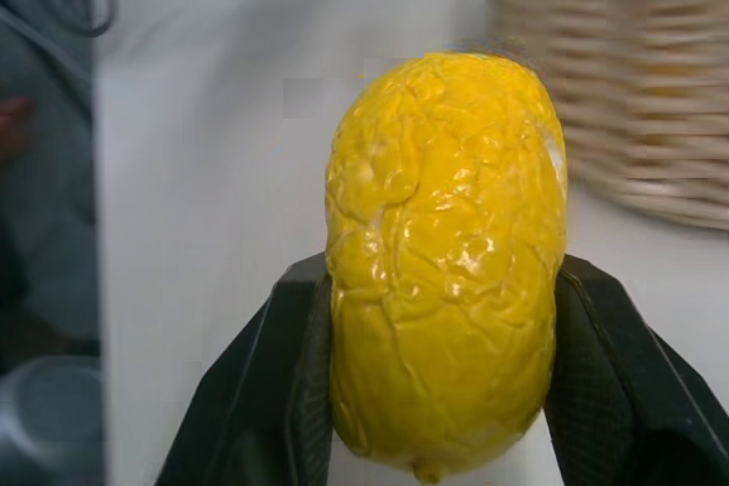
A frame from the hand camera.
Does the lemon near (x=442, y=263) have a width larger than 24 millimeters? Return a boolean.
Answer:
True
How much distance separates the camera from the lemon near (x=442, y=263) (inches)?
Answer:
Approximately 2.6 inches.
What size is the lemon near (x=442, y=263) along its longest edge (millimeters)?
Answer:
Approximately 66 millimeters.
